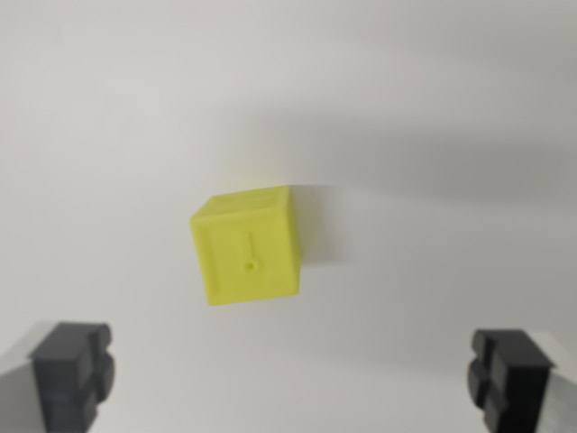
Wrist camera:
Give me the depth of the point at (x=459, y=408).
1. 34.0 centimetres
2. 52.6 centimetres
1.
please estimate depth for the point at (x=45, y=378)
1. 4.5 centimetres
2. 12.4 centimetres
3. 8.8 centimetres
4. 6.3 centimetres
3.
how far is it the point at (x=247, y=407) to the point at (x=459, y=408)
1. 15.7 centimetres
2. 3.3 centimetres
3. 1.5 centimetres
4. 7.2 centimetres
1.
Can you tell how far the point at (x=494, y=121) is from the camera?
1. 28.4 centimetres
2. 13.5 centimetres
1.
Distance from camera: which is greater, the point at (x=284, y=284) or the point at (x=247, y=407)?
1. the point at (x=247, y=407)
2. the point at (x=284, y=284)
1.
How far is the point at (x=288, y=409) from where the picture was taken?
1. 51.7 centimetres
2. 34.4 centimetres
2.
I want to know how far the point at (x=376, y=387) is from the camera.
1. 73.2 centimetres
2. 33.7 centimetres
2.
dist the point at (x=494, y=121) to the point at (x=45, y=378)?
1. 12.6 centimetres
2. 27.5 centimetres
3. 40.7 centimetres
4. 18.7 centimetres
2.
